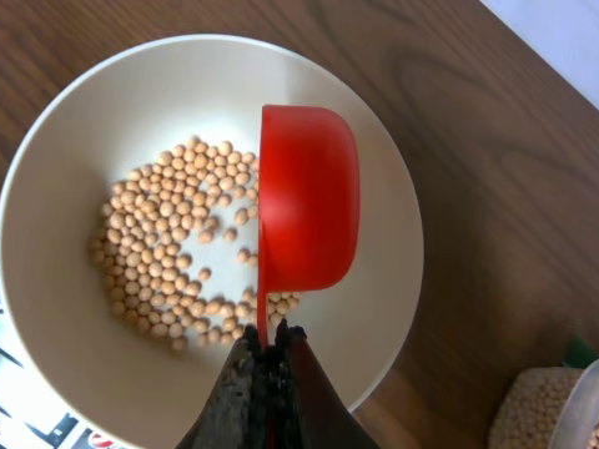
Q: I wonder if the red scoop at 307,198 is further away from the camera than the point at 357,303.
A: No
Q: Could you estimate how far the point at 298,312 is from the camera? (Unit: mm) Reply in plain English.
A: 223 millimeters, roughly.
Q: Say the depth of the point at 84,395. (Unit: mm) Reply in plain English.
A: It's about 138 millimeters away.
Q: If I drew a straight line from the point at 298,312 to the red scoop at 307,198, how long would it be? (Unit: mm) Reply in plain English.
A: About 134 millimeters, straight-line.
